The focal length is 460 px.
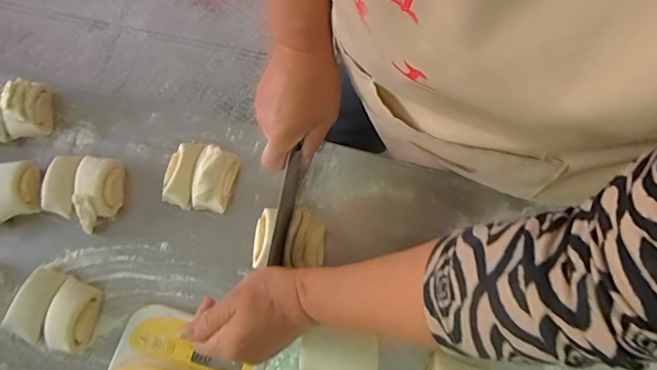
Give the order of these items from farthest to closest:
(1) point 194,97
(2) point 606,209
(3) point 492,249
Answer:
(1) point 194,97, (3) point 492,249, (2) point 606,209

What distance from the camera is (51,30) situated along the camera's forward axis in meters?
1.46

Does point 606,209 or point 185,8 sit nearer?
point 606,209

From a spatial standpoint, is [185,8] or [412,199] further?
[185,8]

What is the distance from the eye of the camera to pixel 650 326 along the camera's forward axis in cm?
20.5

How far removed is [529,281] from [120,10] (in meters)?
1.57

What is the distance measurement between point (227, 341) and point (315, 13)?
28.8 centimetres

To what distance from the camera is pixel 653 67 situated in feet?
0.46

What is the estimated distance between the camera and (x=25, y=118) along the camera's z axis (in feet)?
1.67

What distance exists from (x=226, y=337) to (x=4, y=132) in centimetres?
36.8

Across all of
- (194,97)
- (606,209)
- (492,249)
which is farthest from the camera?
(194,97)

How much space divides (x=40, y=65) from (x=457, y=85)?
1566mm

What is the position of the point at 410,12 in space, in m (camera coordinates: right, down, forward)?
(0.034, -0.071, 0.192)

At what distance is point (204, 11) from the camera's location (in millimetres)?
1469

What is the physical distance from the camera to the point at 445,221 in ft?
1.71

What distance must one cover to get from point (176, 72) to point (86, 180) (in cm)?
101.1

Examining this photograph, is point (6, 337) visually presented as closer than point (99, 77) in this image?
Yes

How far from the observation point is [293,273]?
394mm

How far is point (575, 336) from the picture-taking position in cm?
23.2

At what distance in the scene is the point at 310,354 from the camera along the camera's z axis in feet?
1.49

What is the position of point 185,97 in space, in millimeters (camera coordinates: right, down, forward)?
(-432, -263, 1403)

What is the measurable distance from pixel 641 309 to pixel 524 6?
0.14m

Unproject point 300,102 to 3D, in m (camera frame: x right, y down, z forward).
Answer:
(-0.026, -0.076, 0.430)
